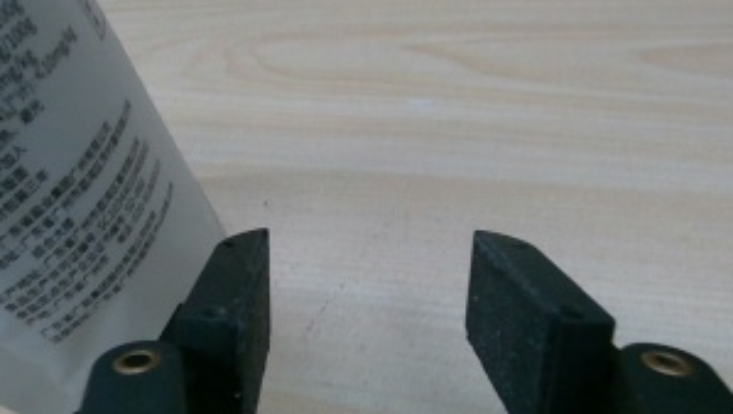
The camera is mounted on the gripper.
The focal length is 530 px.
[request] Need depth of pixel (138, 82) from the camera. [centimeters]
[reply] 11.4 centimeters
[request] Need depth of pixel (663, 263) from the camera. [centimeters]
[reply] 15.5 centimeters
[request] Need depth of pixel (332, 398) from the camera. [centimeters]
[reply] 14.1 centimeters
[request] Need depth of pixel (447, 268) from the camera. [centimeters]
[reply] 16.1 centimeters
